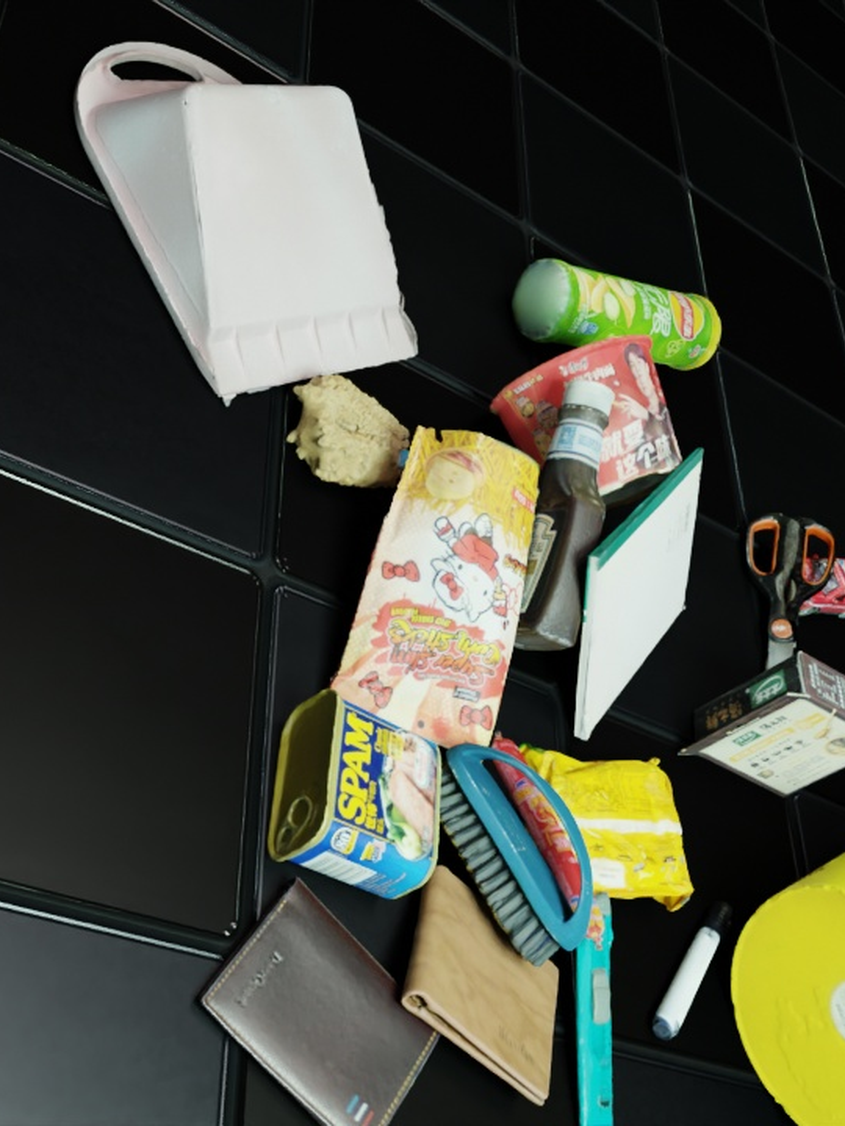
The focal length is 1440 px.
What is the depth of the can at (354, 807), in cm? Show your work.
Opposite edges: (352, 704), (352, 886)
Physical size parallel to the image plane ≈ 10.6 cm
Size in pixels = 886 - 704 = 182 px
Distance = focal length · physical size / size in pixels = 1440 · 10.6 / 182 = 83.9 cm
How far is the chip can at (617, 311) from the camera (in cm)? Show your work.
Opposite edges: (514, 293), (720, 335)
Physical size parallel to the image plane ≈ 18.9 cm
Size in pixels = √((720 - 514)² + (335 - 293)²) = 210 px
Distance = focal length · physical size / size in pixels = 1440 · 18.9 / 210 = 129.6 cm
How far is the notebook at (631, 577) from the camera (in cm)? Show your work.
Opposite edges: (701, 449), (582, 740)
Physical size parallel to the image plane ≈ 23.4 cm
Size in pixels = √((701 - 582)² + (740 - 449)²) = 314 px
Distance = focal length · physical size / size in pixels = 1440 · 23.4 / 314 = 107.3 cm
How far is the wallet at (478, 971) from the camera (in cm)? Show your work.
Opposite edges: (436, 866), (541, 1104)
Physical size parallel to the image plane ≈ 15.3 cm
Size in pixels = √((541 - 436)² + (1104 - 866)²) = 260 px
Distance = focal length · physical size / size in pixels = 1440 · 15.3 / 260 = 84.7 cm
